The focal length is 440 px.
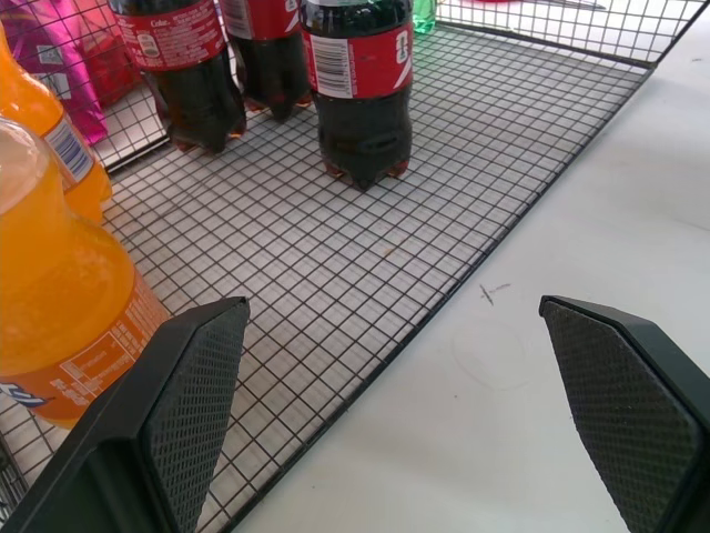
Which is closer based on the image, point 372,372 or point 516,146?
point 372,372

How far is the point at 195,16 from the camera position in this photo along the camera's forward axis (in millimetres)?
251

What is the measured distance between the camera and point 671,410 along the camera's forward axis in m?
0.062

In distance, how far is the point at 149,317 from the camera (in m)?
0.174

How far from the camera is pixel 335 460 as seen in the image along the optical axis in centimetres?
17.8

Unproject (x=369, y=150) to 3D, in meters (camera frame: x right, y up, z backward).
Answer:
(0.010, 0.071, -0.262)

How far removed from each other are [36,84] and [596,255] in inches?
12.53

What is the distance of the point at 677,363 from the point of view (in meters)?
0.067

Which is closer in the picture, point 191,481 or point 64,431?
point 191,481

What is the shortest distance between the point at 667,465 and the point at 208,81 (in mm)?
299

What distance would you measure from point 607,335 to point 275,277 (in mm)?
191

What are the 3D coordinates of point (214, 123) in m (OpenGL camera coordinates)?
(-0.096, 0.100, -0.300)

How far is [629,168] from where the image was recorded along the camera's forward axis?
27.8 cm

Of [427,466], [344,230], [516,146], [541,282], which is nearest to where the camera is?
[427,466]

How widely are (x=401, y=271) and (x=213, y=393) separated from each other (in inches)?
6.65

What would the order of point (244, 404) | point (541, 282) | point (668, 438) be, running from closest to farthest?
point (668, 438), point (244, 404), point (541, 282)

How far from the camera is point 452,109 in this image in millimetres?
343

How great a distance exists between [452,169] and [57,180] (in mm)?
228

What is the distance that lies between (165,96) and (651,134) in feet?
1.081

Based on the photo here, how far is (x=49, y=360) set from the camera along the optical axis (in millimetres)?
144

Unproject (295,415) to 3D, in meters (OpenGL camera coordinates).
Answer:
(-0.025, -0.064, -0.192)

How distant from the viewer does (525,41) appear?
41.0cm

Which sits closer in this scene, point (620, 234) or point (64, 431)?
point (64, 431)
